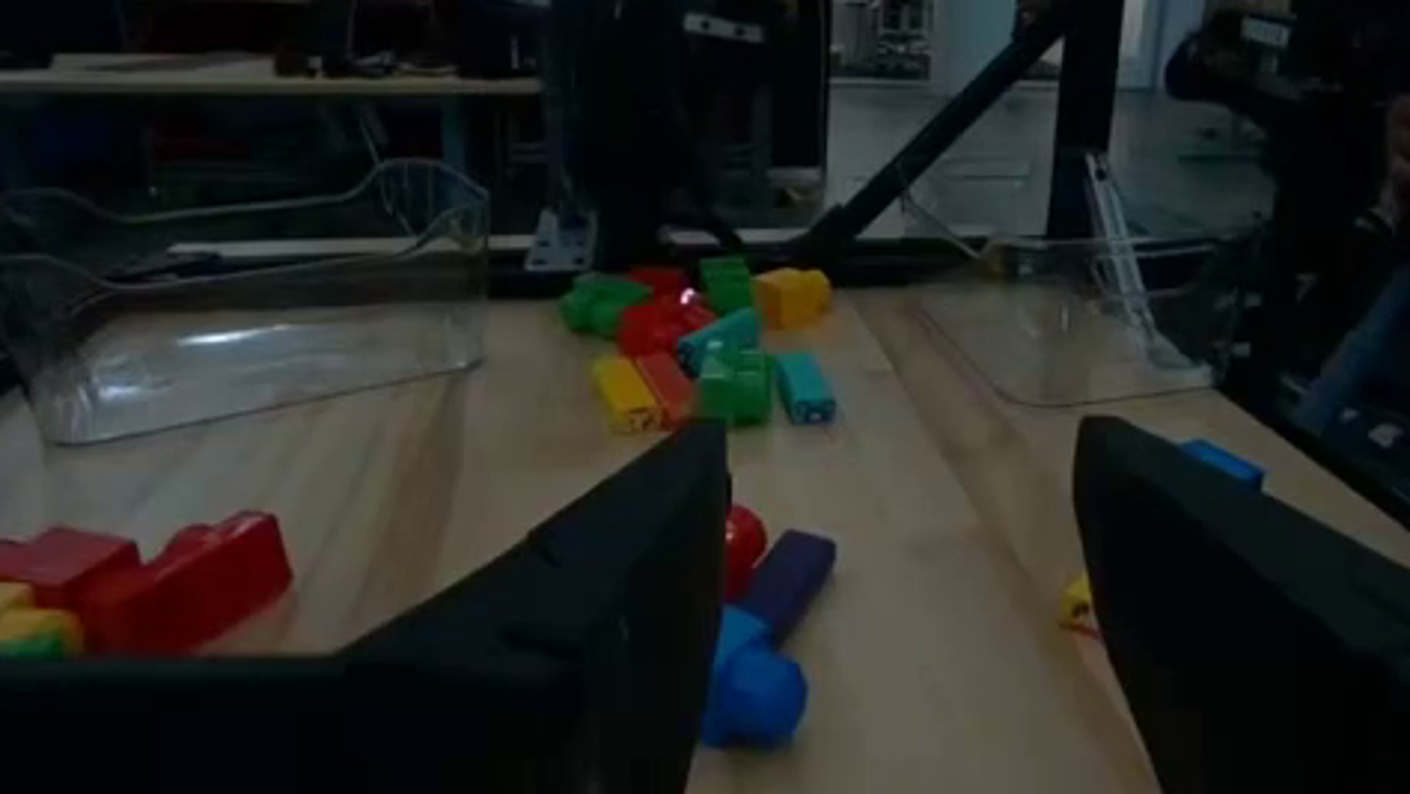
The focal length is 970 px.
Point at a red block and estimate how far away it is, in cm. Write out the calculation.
Pixel: (176, 602)
Endpoints: (163, 552), (215, 635)
Apparent size = sqrt((215 - 163)^2 + (635 - 552)^2) = 98 px
Physical size ≈ 3.7 cm
Depth = focal length * physical size / apparent size = 970 * 3.7 / 98 = 36.6 cm
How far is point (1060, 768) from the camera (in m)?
0.315
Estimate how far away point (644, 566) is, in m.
0.072
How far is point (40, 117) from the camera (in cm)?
310.5
